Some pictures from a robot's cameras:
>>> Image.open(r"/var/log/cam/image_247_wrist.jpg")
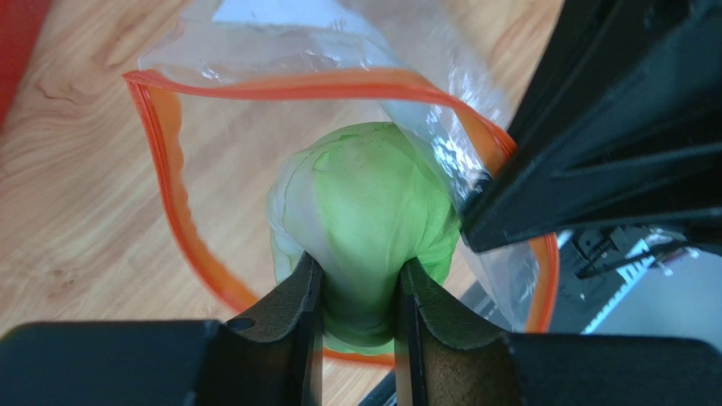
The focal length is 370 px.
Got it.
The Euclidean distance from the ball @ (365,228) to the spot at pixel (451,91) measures 26.0 centimetres.
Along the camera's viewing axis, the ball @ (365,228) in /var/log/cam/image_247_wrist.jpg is 11.5 centimetres out.
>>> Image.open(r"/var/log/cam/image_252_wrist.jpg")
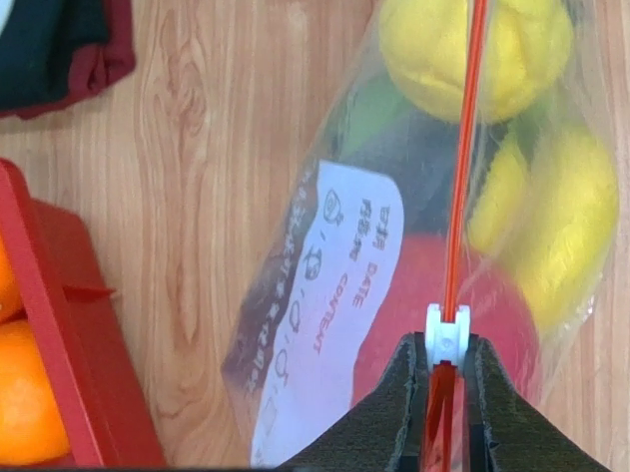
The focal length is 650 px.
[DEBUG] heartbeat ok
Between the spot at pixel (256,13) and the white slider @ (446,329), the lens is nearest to the white slider @ (446,329).
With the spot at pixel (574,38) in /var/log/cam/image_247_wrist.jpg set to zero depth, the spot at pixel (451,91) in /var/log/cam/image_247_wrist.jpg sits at 24.0 centimetres.
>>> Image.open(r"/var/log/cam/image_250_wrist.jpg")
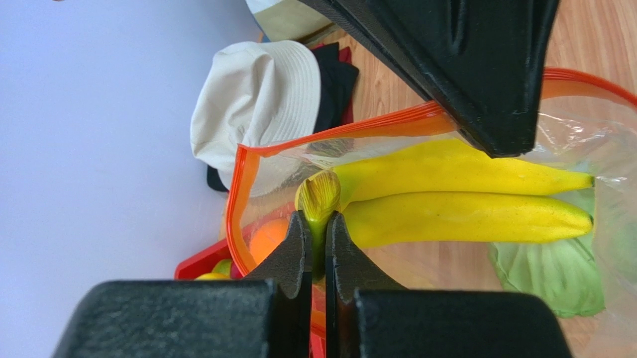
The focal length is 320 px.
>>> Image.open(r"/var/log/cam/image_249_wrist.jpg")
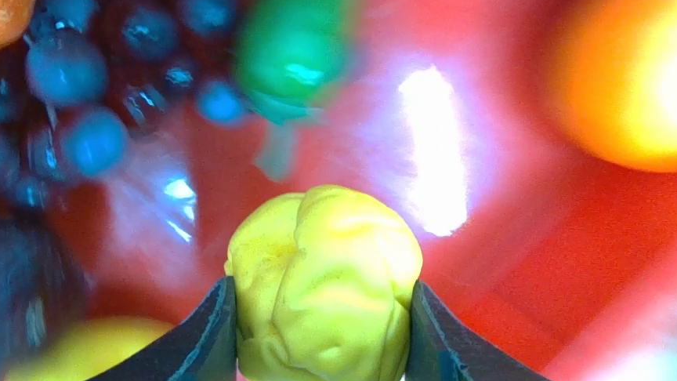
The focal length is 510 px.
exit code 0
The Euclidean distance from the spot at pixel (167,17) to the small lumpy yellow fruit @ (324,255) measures 8.4 centimetres.
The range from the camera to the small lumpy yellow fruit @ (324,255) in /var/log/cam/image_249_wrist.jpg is 12.0 centimetres.
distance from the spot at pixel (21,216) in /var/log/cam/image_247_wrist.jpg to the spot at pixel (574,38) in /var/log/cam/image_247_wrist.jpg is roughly 34.9 centimetres
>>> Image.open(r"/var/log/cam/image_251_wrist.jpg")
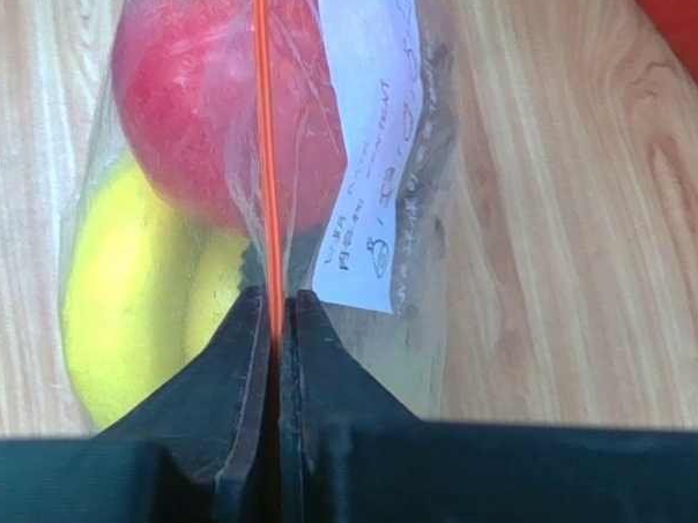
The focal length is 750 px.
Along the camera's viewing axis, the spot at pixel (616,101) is 39.2 centimetres out.
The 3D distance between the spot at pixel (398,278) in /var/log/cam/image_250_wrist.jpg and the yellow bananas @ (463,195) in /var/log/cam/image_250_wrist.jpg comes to 21.1 centimetres.
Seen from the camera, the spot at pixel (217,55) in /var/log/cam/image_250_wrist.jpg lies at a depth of 46.5 centimetres.
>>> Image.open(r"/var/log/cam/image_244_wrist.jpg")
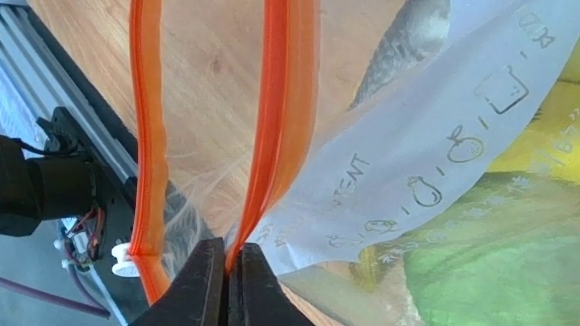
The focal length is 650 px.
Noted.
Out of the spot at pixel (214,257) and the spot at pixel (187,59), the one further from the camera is the spot at pixel (187,59).
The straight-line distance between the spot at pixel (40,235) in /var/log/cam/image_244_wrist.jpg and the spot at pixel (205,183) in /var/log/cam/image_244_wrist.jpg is 32.4 centimetres.
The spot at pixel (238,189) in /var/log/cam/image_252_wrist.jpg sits 40.6 centimetres from the camera.
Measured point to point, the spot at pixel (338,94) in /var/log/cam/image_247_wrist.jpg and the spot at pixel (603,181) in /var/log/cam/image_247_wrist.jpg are 8.4 centimetres apart.
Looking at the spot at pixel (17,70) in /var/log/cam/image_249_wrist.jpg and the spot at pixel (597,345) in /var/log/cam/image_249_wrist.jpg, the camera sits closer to the spot at pixel (17,70) in /var/log/cam/image_249_wrist.jpg.
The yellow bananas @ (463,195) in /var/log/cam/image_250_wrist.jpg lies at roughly 18.7 centimetres from the camera.
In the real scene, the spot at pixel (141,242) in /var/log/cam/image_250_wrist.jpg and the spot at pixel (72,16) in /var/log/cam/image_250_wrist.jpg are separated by 36.0 centimetres, point to point.
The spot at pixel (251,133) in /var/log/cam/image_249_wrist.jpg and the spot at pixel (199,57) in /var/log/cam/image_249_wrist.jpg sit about 5.7 centimetres from each other.
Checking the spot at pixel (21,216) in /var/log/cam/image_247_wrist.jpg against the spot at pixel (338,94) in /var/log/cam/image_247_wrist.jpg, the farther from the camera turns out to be the spot at pixel (21,216) in /var/log/cam/image_247_wrist.jpg.
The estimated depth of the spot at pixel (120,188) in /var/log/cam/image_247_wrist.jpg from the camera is 27.5 centimetres.
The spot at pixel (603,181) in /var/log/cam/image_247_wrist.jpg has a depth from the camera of 10.8 centimetres.
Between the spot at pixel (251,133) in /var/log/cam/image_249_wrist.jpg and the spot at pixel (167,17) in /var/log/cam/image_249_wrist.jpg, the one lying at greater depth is the spot at pixel (251,133) in /var/log/cam/image_249_wrist.jpg.
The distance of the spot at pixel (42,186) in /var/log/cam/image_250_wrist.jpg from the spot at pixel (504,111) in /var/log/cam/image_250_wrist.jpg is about 55.7 centimetres.
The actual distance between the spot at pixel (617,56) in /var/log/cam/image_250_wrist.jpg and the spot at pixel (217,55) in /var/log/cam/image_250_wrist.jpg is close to 46.2 centimetres.
